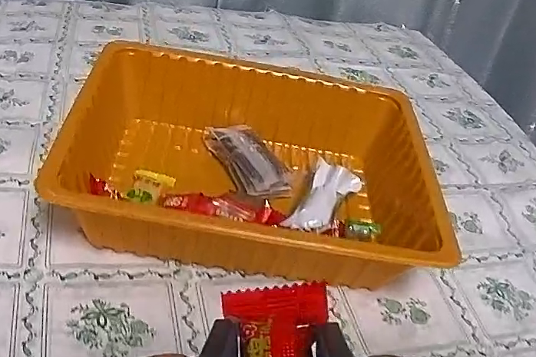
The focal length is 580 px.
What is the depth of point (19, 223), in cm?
38.2
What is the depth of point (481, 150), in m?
0.600
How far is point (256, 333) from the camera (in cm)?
16.1
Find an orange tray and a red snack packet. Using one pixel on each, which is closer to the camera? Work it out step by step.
Orange tray: at (147, 105), depth ≈ 49.7 cm
Red snack packet: at (275, 317), depth ≈ 16.5 cm
Depths: 16.5 < 49.7
Answer: red snack packet
